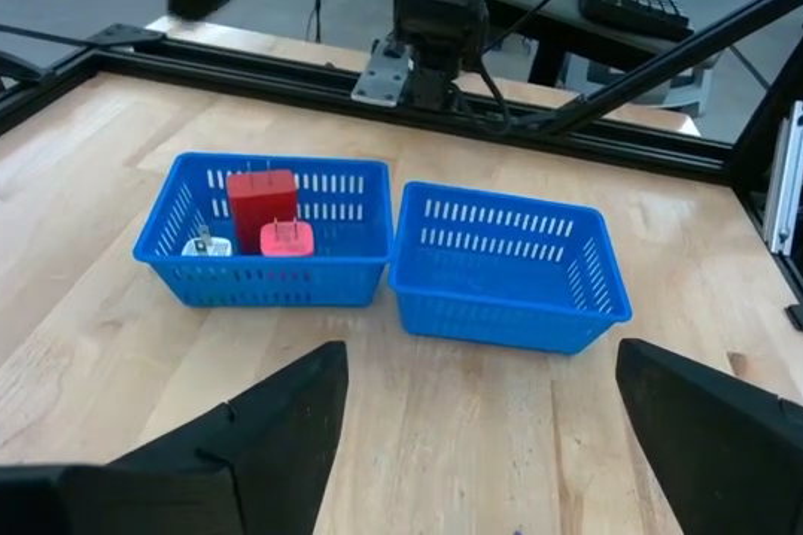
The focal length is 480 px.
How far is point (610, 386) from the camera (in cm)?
32.5
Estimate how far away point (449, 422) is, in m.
0.29
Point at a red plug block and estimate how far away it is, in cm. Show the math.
Position in the image: (261, 191)
Endpoints: (233, 216), (295, 206)
Size in the image = sqrt((295 - 233)**2 + (216 - 206)**2) = 63 px
Real size ~ 4.2 cm
Distance from the camera = focal length * real size / size in the image = 480 * 4.2 / 63 = 32.0 cm
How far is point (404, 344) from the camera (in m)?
0.33
